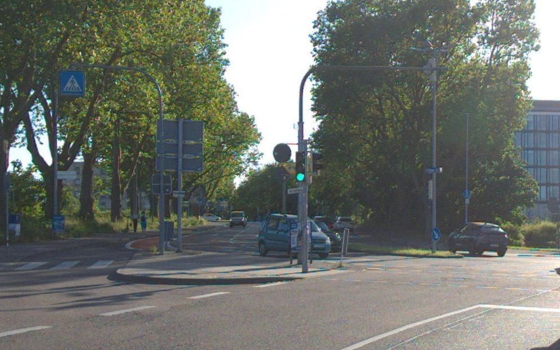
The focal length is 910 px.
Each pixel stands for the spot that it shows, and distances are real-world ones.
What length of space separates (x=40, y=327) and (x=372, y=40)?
5292 centimetres

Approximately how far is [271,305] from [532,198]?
55788mm

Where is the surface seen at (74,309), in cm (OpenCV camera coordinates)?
(-328, 207, 1508)

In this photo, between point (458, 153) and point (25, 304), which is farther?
point (458, 153)

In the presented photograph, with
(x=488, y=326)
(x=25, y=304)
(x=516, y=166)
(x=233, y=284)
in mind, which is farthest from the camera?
(x=516, y=166)

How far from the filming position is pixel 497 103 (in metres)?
70.0

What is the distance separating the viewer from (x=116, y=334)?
11755 millimetres

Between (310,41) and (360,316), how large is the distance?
52.2m

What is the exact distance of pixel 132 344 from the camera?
11007 mm

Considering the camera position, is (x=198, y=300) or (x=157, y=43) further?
(x=157, y=43)

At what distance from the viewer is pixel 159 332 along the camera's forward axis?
1187 centimetres

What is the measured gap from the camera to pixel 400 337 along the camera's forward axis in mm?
11009

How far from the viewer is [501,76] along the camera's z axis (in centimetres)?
6879

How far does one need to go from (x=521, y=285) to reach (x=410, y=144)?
51147mm

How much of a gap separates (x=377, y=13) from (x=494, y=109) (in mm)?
12412

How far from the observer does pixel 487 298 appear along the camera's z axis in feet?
53.9

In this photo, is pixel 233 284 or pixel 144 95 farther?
pixel 144 95

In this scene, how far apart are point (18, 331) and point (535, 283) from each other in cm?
1286

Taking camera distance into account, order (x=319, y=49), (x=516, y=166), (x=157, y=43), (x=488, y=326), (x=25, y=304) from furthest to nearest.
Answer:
(x=319, y=49) > (x=516, y=166) > (x=157, y=43) > (x=25, y=304) > (x=488, y=326)

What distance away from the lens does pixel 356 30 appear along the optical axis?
6182cm

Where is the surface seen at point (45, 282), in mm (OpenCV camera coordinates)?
(-5214, 2298, 21032)

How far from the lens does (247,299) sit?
16.6m

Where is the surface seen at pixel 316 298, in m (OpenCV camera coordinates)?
(0.68, 2.14, 16.58)
